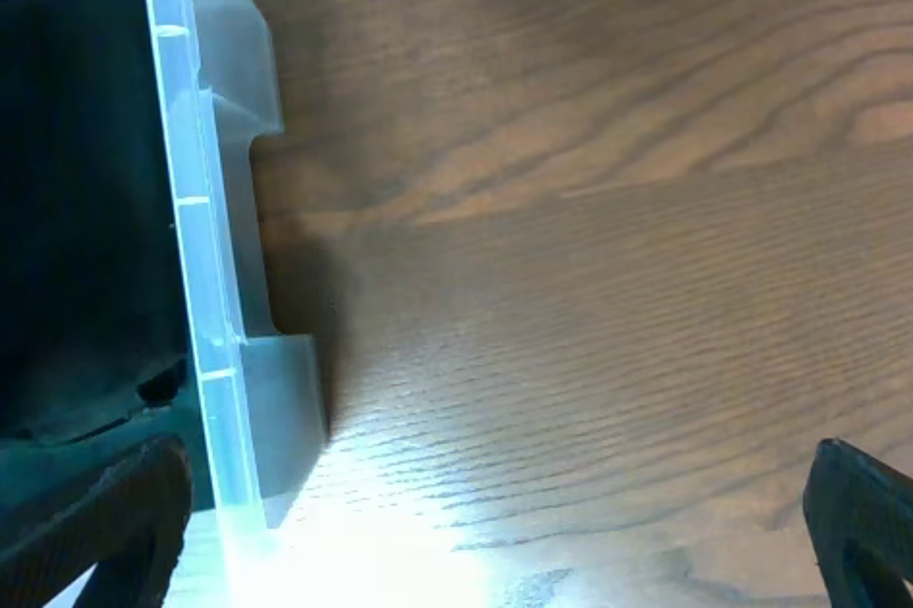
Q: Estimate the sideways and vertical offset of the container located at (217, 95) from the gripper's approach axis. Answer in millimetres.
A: 93 millimetres to the left, 34 millimetres up
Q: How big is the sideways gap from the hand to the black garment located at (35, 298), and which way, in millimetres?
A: 181 millimetres to the left
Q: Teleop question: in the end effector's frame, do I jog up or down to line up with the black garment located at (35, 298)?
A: Down
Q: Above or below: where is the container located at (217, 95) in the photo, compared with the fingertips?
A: Above
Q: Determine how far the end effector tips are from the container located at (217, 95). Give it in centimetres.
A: About 17.0 centimetres
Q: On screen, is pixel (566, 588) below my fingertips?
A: Yes
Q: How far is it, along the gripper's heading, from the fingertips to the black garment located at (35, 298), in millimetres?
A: About 141 millimetres
